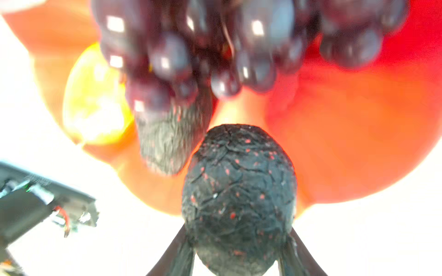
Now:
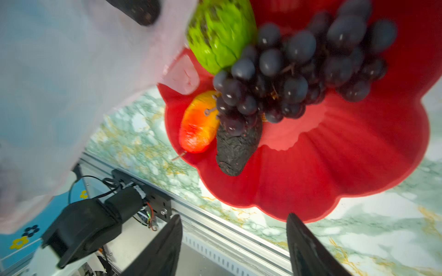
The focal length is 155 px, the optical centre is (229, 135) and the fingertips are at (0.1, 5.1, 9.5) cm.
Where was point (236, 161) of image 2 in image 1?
[170, 159]
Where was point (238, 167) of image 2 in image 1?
[174, 166]
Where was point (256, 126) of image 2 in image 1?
[200, 103]
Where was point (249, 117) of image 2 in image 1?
[182, 84]
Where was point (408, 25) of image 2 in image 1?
out of view
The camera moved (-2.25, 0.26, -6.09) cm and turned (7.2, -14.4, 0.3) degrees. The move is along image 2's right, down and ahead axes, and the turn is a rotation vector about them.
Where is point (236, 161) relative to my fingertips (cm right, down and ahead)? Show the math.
In image 1: (170, 159)
Lens distortion: small
Without the rotation = (170, 159) rotated by (-7.2, 14.4, -0.3) degrees = (211, 178)
Shift in x = 211 - 236 = -25 px
Pixels from centre = 211 - 229 = -18 px
Depth = (focal length * move right - pixels from centre * move ahead) / shift = (155 * (-2.25) - (-18) * (-6.09)) / (-25) = (-348.75 - 109.62) / (-25) = -458.37 / (-25) = 18.3 cm
Right of the camera ~ 0.9 cm
Down from the camera ~ 2.9 cm
From the fingertips = (right, down, depth) - fingertips = (0.9, 2.9, 18.3) - (0.1, 5.1, 9.5) = (0.8, -2.2, 8.8) cm
Between the fingers? no
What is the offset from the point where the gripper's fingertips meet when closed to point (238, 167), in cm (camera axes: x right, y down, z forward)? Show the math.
In image 1: (174, 166)
Lens distortion: small
Without the rotation = (174, 166) rotated by (-7.2, 14.4, -0.3) degrees = (214, 185)
Shift in x = 214 - 238 = -24 px
Pixels from centre = 214 - 229 = -15 px
Depth = (focal length * move right - pixels from centre * move ahead) / shift = (155 * (-2.25) - (-15) * (-6.09)) / (-24) = (-348.75 - 91.35) / (-24) = -440.1 / (-24) = 18.3 cm
Right of the camera ~ 1.0 cm
Down from the camera ~ 3.6 cm
From the fingertips = (right, down, depth) - fingertips = (1.0, 3.6, 18.3) - (0.1, 5.1, 9.5) = (0.9, -1.5, 8.8) cm
Between the fingers? no
